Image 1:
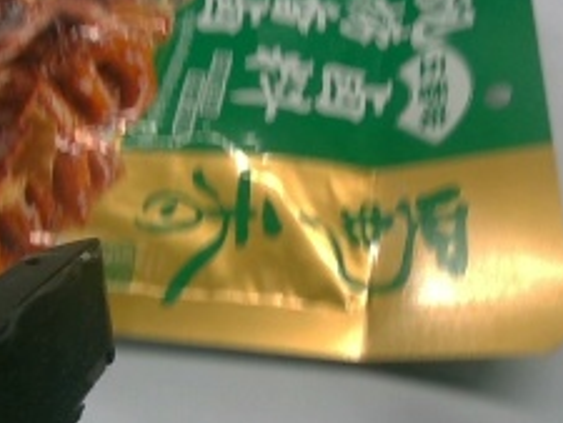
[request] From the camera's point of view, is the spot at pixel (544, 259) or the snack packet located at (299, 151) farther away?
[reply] the snack packet located at (299, 151)
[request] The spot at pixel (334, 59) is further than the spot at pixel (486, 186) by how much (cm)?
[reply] 4.1 cm
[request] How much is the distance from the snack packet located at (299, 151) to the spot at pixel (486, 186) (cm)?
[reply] 5.8 cm
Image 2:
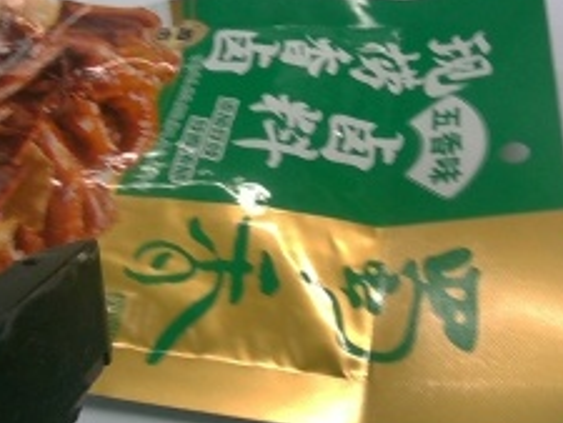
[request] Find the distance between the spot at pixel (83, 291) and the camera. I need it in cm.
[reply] 8.3 cm
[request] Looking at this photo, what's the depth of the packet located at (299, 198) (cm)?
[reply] 16.3 cm
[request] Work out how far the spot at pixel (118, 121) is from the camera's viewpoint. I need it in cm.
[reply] 19.1 cm
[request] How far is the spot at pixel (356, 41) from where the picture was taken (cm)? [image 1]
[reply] 19.2 cm
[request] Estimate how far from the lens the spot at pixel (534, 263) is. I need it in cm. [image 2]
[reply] 13.1 cm
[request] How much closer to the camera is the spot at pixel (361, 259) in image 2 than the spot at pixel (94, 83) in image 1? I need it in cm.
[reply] 4.7 cm
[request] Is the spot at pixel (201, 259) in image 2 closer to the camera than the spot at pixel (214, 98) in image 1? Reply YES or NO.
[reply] YES
